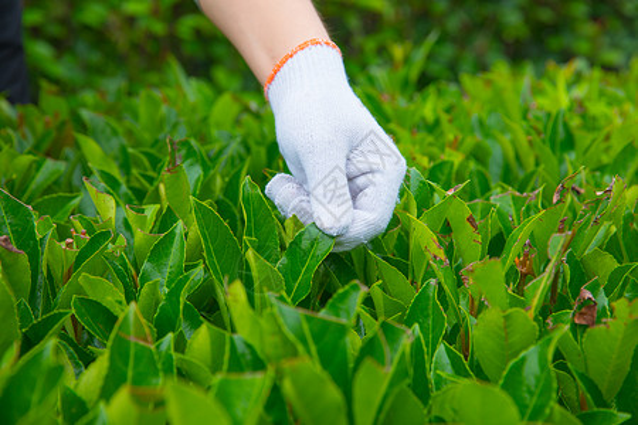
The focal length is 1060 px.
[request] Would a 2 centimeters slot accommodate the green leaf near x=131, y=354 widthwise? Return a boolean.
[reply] False
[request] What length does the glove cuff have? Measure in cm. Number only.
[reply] 7.5
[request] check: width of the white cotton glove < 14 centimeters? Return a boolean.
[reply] True
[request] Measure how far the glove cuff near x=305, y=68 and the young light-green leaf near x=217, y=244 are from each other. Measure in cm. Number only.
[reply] 20.1
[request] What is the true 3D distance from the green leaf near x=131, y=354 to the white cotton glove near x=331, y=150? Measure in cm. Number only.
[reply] 27.9
